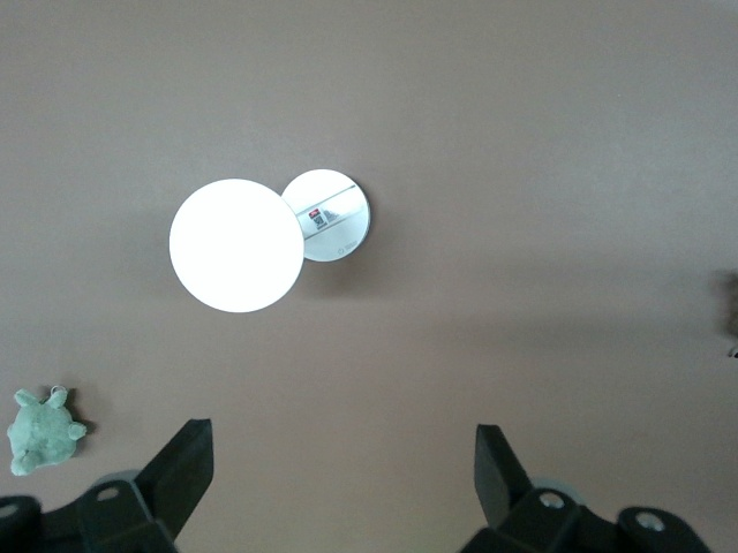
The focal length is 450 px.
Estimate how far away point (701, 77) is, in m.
0.55
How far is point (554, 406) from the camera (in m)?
0.63
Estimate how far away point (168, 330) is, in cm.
64.3
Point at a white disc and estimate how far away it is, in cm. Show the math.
Location: (236, 244)
Opposite edges: (206, 185), (265, 305)
Apparent span = sqrt((265 - 206)^2 + (305 - 185)^2) = 134 px
Real span: about 11.6 cm
Distance from the camera = focal length * real span / apparent span = 450 * 11.6 / 134 = 39.0 cm
